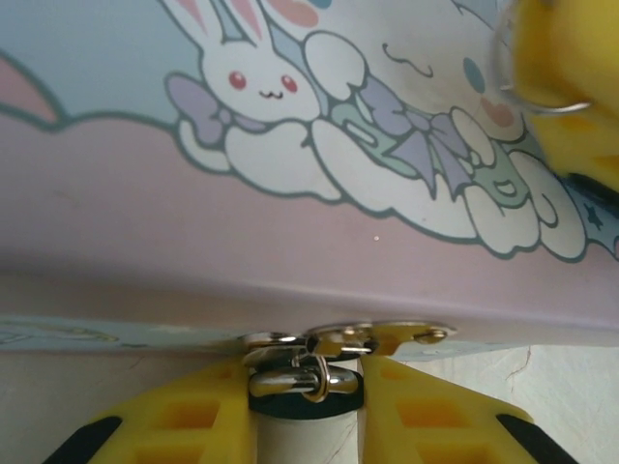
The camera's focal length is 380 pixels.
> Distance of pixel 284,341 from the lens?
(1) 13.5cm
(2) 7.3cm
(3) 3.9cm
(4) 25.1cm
(2) 7.3cm
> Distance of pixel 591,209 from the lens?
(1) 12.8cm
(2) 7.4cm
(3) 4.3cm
(2) 7.4cm
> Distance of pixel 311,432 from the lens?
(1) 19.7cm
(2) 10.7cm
(2) 10.7cm
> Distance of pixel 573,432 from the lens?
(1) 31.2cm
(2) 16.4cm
(2) 16.4cm
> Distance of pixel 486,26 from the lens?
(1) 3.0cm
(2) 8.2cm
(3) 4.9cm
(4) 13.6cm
(2) 8.2cm
